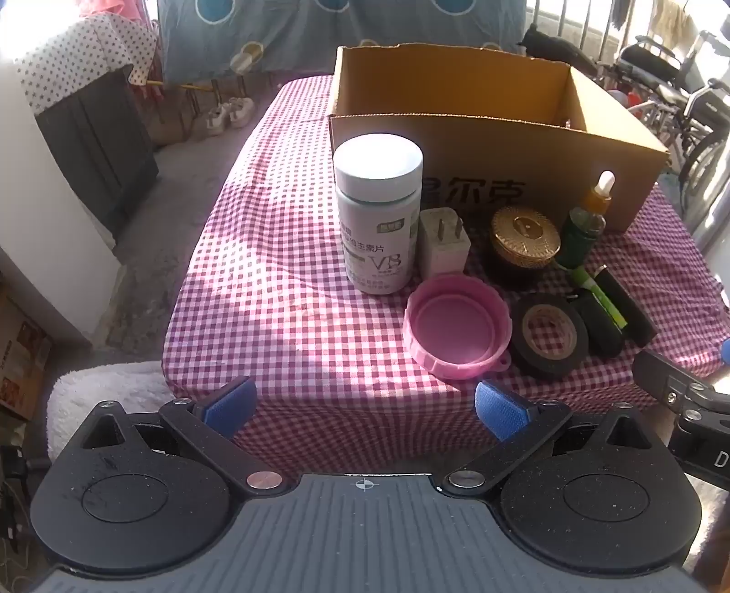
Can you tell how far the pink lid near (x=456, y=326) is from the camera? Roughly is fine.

Maybe 22 cm.

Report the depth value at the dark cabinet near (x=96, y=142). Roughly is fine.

The camera is 71 cm from the dark cabinet near (x=96, y=142).

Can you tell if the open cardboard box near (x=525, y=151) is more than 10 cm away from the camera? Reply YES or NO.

YES

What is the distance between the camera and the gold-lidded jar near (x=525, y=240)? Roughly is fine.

That's 21 cm.

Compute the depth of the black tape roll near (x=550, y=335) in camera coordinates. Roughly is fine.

Around 21 cm.

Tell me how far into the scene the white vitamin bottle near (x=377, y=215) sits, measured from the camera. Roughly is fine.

That's 18 cm.

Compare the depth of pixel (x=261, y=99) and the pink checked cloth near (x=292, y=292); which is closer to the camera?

Looks like the pink checked cloth near (x=292, y=292).

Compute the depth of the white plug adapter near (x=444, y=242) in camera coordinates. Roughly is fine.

Maybe 21 cm.

